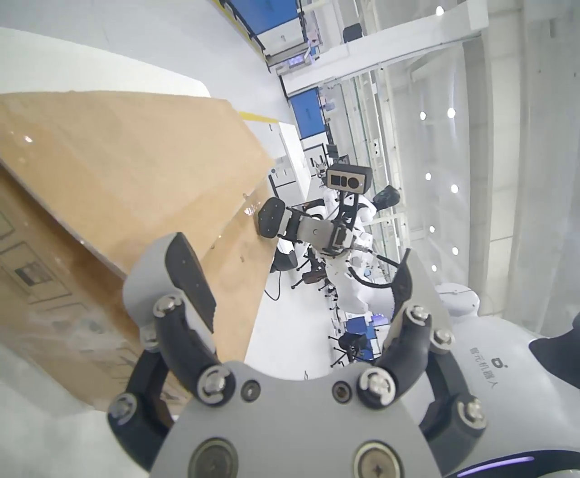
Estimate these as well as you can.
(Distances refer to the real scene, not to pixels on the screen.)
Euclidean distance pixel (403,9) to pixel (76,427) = 685.4 centimeters
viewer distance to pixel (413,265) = 10.5 centimeters
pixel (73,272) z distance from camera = 9.8 centimeters
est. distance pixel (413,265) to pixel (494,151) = 580.0 centimeters
